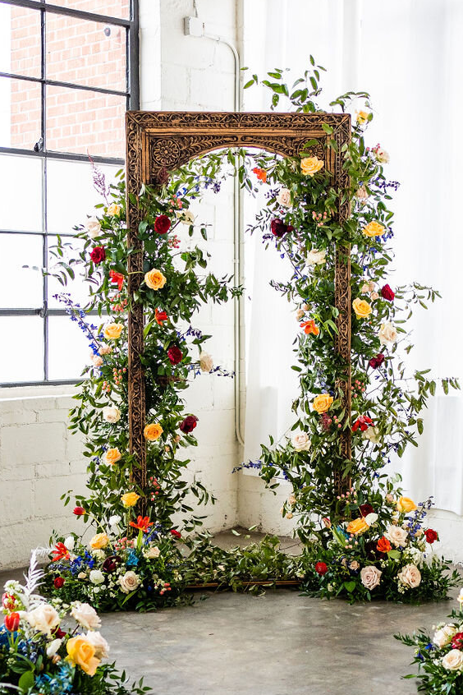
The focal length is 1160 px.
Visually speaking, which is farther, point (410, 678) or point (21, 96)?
point (21, 96)

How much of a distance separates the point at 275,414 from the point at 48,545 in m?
1.67

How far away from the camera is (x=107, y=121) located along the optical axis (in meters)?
6.89

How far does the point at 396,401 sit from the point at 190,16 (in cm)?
282

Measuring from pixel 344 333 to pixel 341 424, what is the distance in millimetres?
449

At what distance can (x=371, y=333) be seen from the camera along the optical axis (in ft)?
19.0

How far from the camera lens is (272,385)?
7180 millimetres

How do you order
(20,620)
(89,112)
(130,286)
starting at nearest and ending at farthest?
(20,620), (130,286), (89,112)

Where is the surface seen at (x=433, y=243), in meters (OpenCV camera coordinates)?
(1.12, -0.58, 6.43)

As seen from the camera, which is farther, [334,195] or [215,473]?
[215,473]

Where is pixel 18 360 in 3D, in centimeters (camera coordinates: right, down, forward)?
(-117, 7, 639)

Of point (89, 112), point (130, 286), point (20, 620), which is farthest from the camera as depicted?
point (89, 112)

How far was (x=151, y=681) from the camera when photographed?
4294 millimetres

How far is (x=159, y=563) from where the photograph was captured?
554cm

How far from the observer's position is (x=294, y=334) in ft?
23.4

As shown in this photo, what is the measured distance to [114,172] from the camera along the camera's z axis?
6.71 m

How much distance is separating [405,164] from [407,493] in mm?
1851

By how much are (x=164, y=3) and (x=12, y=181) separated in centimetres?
152

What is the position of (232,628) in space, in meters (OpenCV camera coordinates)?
(0.01, 1.24, 5.08)

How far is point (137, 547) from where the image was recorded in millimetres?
5518

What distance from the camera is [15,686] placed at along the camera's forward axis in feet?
11.3

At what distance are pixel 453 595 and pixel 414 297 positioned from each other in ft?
4.90
